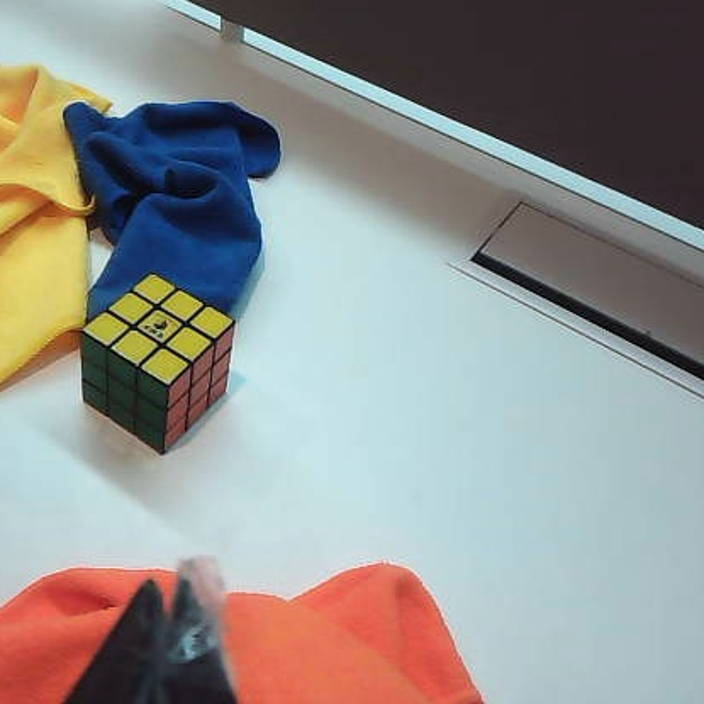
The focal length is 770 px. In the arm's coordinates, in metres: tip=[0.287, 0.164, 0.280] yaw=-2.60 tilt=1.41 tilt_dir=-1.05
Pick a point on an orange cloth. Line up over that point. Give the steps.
Orange cloth: at (368, 636)
Spot straight below the gripper: below the picture
Gap right in the picture ≈ 0.084 m
Gap up in the picture ≈ 0.102 m
Picture right, in the arm's axes = (cos(yaw), sin(yaw)) = (cos(-2.60), sin(-2.60)) = (-0.857, -0.516)
Picture up, in the arm's axes = (-sin(yaw), cos(yaw)) = (0.516, -0.857)
Move = gap right × picture right + gap up × picture up = 0.084 × (-0.857, -0.516) + 0.102 × (0.516, -0.857) = (-0.019, -0.131) m
Target = tip + move = (0.287, 0.164) + (-0.019, -0.131) = (0.268, 0.033) m
Length of the move = √((-0.019)² + (-0.131)²) = 0.132 m
Already lined up (within 0.02 m)? 0.132 ≥ 0.02, so no
